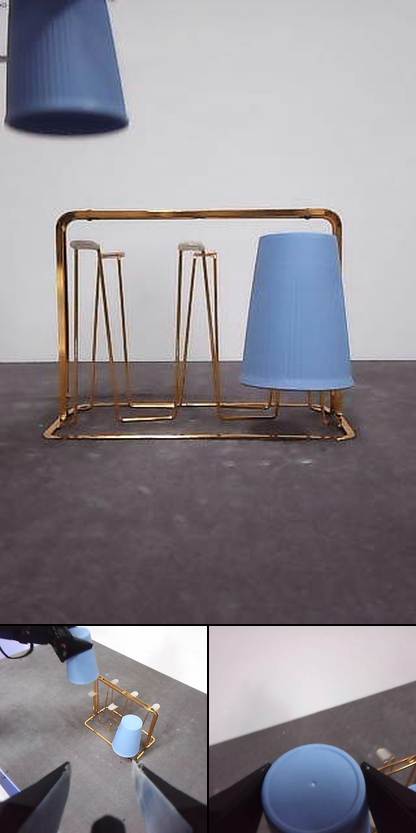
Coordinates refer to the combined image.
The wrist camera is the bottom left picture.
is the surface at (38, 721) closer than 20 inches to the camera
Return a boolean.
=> false
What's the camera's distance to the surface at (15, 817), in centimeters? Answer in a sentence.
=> Looking through the camera, the surface at (15, 817) is about 6.1 centimeters away.
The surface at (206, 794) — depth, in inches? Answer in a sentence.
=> The distance from the camera to the surface at (206, 794) is 21.2 inches.
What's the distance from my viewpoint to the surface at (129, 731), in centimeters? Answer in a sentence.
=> Seen from the camera, the surface at (129, 731) lies at a depth of 49.1 centimeters.
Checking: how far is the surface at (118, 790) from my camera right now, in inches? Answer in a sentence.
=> Looking through the camera, the surface at (118, 790) is about 21.0 inches away.
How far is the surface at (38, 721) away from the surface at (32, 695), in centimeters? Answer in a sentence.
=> The direct distance between the surface at (38, 721) and the surface at (32, 695) works out to 14.2 centimeters.
